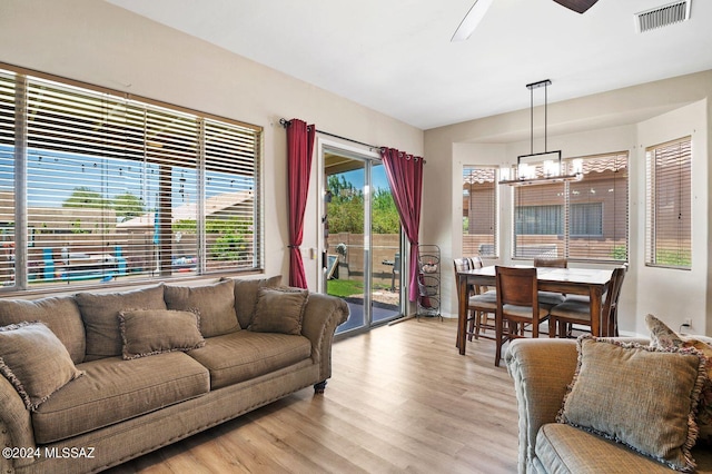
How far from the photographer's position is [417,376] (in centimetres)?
326

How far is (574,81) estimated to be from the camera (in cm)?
408

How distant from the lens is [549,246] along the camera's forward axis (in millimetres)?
5406

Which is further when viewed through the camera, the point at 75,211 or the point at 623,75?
the point at 623,75

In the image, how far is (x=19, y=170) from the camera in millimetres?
2361

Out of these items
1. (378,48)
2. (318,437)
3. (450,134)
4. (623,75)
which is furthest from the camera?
(450,134)

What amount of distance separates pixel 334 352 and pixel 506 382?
1.74m

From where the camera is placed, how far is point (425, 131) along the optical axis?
5953 millimetres

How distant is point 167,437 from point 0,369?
34.4 inches

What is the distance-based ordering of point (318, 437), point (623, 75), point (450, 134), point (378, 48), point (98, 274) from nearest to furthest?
1. point (318, 437)
2. point (98, 274)
3. point (378, 48)
4. point (623, 75)
5. point (450, 134)

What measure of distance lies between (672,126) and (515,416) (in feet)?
13.0

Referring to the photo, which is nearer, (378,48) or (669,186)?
(378,48)

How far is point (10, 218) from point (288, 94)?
258 centimetres

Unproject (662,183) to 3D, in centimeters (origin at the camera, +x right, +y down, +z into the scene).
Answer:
(372, -66, 441)

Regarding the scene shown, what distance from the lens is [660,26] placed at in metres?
2.92

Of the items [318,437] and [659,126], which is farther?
[659,126]

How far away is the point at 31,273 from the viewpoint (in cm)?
242

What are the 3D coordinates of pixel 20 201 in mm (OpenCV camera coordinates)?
(-2190, -229, 2369)

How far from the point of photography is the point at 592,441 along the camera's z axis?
1.38 meters

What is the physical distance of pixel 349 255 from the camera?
4.77 m

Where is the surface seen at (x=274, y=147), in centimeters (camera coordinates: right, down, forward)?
(-84, -92, 375)

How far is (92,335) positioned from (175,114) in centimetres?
184

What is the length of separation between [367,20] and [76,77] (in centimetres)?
217
